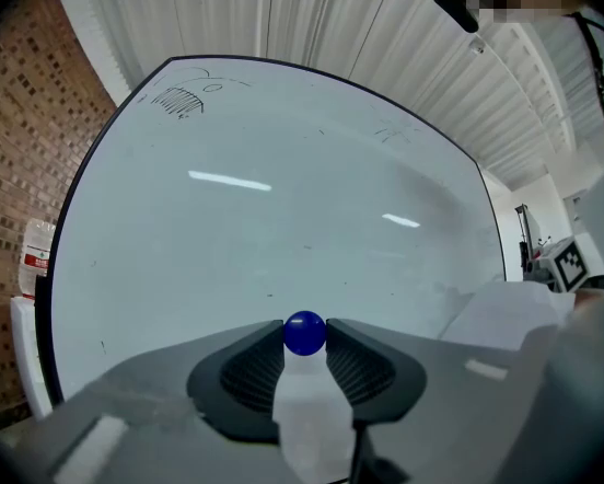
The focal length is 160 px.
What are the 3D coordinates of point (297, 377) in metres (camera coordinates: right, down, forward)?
(-0.005, 0.158, 0.164)

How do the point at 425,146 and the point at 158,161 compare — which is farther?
the point at 425,146

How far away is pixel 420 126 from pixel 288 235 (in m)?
0.535

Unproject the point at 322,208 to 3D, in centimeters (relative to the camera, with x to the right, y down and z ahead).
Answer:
(2.8, -4.6, 22.4)

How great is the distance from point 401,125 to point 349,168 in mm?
268

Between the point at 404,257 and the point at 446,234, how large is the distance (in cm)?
16.2

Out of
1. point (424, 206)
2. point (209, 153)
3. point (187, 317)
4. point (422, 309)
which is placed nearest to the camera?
point (187, 317)

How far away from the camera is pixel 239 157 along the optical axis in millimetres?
206

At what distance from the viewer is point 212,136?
201mm

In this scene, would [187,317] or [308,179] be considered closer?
[187,317]

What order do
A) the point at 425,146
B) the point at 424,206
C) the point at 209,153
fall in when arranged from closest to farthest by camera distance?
the point at 209,153 → the point at 424,206 → the point at 425,146

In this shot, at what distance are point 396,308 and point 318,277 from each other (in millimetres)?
139

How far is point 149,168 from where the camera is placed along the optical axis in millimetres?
168

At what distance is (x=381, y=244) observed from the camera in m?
0.240

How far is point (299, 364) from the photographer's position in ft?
0.548

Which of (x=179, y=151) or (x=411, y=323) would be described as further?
(x=411, y=323)

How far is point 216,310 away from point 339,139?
32.2cm

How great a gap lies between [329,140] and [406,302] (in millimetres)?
298

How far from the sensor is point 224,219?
18.7 cm

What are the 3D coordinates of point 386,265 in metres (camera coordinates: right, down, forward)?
(0.129, 0.037, 0.236)

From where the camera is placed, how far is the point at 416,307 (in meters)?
0.239

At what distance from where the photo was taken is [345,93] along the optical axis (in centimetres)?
30.3

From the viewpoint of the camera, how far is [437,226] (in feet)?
0.959
